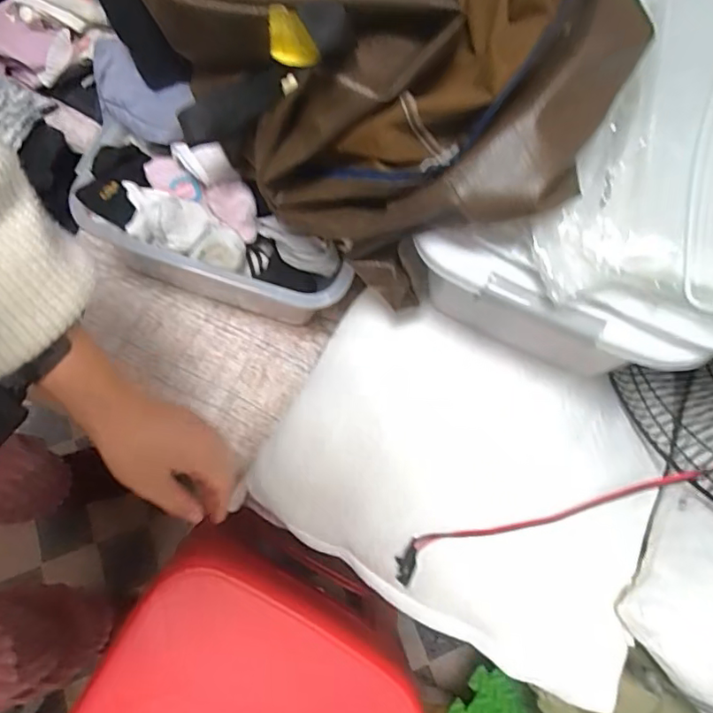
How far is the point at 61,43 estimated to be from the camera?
26.40 inches

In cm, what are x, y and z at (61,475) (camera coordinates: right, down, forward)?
(-52.0, 20.1, 93.8)

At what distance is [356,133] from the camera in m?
0.399

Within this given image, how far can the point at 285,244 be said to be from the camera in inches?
22.02

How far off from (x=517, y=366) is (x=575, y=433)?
0.273 feet

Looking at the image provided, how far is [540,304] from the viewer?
43.2 cm

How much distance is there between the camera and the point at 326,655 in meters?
0.569

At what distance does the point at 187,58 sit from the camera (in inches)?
17.72

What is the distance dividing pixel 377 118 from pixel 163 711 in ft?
1.829

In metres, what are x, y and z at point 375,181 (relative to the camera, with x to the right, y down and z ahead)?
(0.014, -0.144, 0.423)

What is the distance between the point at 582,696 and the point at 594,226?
0.415 meters

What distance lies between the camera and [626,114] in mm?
396

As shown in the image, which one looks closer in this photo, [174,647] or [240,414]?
[174,647]

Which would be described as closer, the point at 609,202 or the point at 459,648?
the point at 609,202

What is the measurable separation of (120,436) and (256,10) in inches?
13.18

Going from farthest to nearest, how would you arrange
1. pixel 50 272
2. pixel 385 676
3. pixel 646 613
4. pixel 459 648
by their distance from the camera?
pixel 459 648, pixel 385 676, pixel 646 613, pixel 50 272

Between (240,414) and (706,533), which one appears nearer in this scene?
(706,533)

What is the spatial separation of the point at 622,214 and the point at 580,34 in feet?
0.412

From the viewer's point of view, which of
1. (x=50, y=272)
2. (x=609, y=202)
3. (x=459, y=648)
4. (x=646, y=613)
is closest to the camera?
(x=50, y=272)

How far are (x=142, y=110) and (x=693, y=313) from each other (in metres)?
0.525

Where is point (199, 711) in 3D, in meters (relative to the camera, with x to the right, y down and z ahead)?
(-0.149, 0.321, 0.540)

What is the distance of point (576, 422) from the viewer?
1.896ft

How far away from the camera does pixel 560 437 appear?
0.569 m
